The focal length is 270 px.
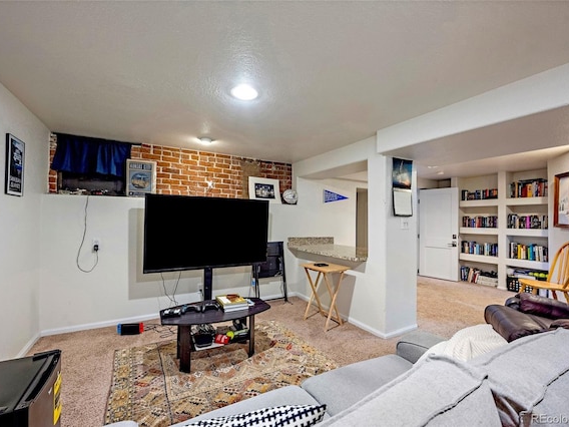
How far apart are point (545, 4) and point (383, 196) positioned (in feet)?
6.37

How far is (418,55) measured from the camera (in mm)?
1614

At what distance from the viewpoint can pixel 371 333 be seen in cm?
311

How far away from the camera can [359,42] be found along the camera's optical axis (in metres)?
1.49

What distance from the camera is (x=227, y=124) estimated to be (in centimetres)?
277

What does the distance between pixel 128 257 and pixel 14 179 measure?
4.68ft

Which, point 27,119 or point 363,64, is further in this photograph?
point 27,119

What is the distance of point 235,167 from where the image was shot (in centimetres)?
412

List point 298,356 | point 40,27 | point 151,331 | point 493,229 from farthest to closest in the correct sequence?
point 493,229 > point 151,331 > point 298,356 > point 40,27

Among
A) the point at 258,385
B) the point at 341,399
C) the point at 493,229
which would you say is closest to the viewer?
the point at 341,399

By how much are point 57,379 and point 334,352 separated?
7.22 ft

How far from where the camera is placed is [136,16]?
1285 mm

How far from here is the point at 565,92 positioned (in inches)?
66.9

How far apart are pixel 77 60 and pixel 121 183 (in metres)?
2.07

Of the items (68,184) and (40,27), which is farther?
(68,184)

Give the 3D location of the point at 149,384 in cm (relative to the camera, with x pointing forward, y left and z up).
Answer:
(203, 104, -131)

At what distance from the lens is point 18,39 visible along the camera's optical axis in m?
1.44

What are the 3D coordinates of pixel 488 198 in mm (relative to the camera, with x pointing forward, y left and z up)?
(5662, -4169, 301)

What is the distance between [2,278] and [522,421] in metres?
3.09

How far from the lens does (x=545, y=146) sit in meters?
2.56

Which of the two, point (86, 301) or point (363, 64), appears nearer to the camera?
point (363, 64)

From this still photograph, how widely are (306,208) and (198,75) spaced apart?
3.01 metres

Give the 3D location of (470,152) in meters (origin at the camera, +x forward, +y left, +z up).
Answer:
(2.85, -1.92, 0.63)
